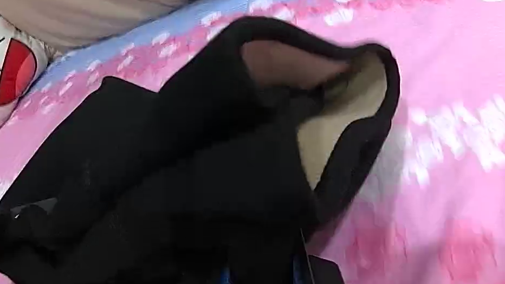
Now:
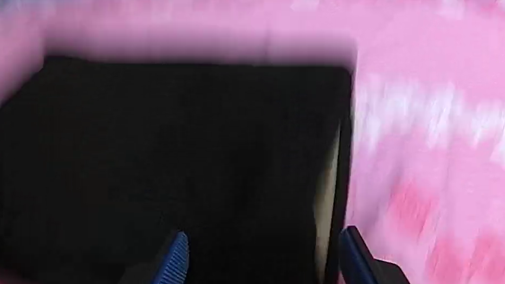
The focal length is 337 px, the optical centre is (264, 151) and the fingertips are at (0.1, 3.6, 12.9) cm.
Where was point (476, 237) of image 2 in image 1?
out of view
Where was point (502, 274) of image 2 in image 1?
out of view
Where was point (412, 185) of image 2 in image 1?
[464, 224]
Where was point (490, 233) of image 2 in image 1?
out of view
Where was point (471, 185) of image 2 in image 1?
out of view
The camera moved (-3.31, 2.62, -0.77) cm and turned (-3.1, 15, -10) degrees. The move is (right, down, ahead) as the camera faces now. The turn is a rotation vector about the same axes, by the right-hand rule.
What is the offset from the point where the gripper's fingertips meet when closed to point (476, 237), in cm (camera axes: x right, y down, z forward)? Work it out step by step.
In image 1: out of view, so can't triangulate
Depth ≈ 17.4 cm
Right of the camera ≈ 13.2 cm
Down from the camera ≈ 5.3 cm
Offset = (right, down, depth) − fingertips = (13.2, 5.3, 17.4) − (0.1, 3.6, 12.9) = (13.1, 1.7, 4.5) cm
Would the fingertips close on that exact spot? no
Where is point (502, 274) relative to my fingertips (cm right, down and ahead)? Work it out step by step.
In image 1: out of view, so can't triangulate
Depth ≈ 15.6 cm
Right of the camera ≈ 14.4 cm
Down from the camera ≈ 7.4 cm
Offset = (right, down, depth) − fingertips = (14.4, 7.4, 15.6) − (0.1, 3.6, 12.9) = (14.3, 3.8, 2.7) cm
Would the fingertips close on that exact spot? no
